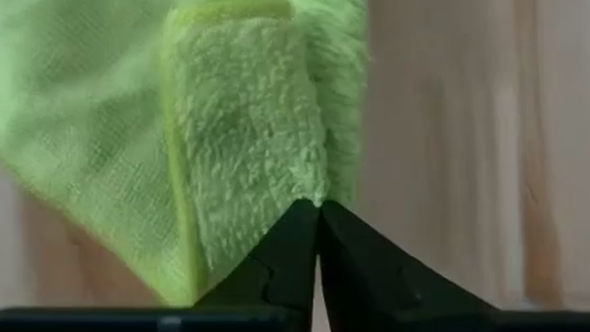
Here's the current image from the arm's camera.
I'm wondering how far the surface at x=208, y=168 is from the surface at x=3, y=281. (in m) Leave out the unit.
0.078

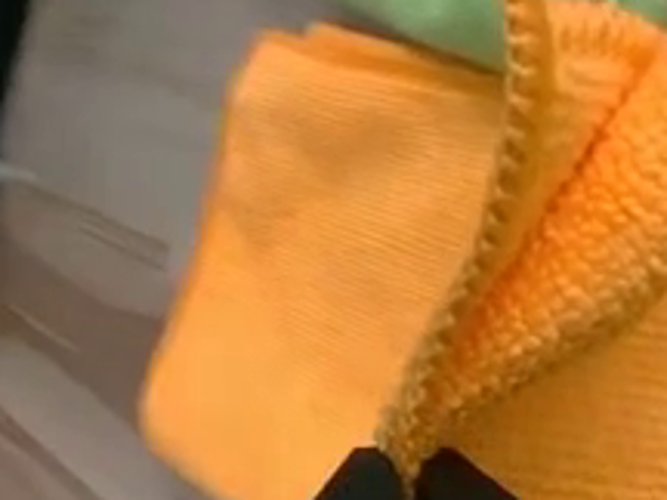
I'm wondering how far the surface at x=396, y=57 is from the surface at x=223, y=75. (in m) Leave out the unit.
0.096

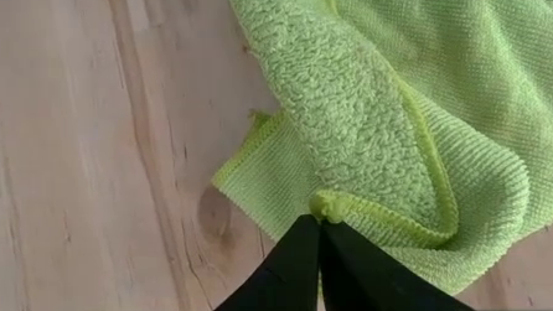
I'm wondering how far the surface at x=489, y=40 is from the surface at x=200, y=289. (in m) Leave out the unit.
0.175

